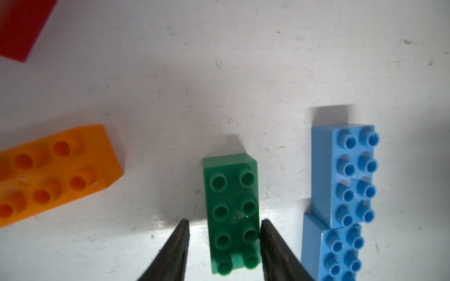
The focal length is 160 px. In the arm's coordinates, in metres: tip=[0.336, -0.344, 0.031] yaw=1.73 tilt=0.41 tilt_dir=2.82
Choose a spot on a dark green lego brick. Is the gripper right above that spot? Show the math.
Dark green lego brick: at (231, 213)
Where the gripper would land: (224, 226)
Gap right in the picture: about 0.003 m
Gap up in the picture: about 0.009 m
Picture right, in the arm's axes = (cos(yaw), sin(yaw)) = (cos(1.73), sin(1.73)) = (-0.159, 0.987)
Picture up, in the arm's axes = (-sin(yaw), cos(yaw)) = (-0.987, -0.159)
Move = gap right * picture right + gap up * picture up = 0.003 * (-0.159, 0.987) + 0.009 * (-0.987, -0.159) = (-0.009, 0.002) m
Goal = tip + move = (0.336, -0.344) + (-0.009, 0.002) = (0.327, -0.342) m
Distance to move = sqrt((-0.009)^2 + 0.002^2) = 0.009 m
Lined up (within 0.02 m)? 0.009 < 0.02, so yes
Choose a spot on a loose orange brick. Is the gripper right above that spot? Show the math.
Loose orange brick: at (53, 170)
Where the gripper would land: (224, 226)
Gap right in the picture: about -0.083 m
Gap up in the picture: about 0.039 m
Picture right, in the arm's axes = (cos(yaw), sin(yaw)) = (cos(1.73), sin(1.73)) = (-0.159, 0.987)
Picture up, in the arm's axes = (-sin(yaw), cos(yaw)) = (-0.987, -0.159)
Move = gap right * picture right + gap up * picture up = -0.083 * (-0.159, 0.987) + 0.039 * (-0.987, -0.159) = (-0.025, -0.088) m
Goal = tip + move = (0.336, -0.344) + (-0.025, -0.088) = (0.311, -0.432) m
Distance to move = sqrt((-0.025)^2 + (-0.088)^2) = 0.091 m
Lined up (within 0.02 m)? 0.091 >= 0.02, so no
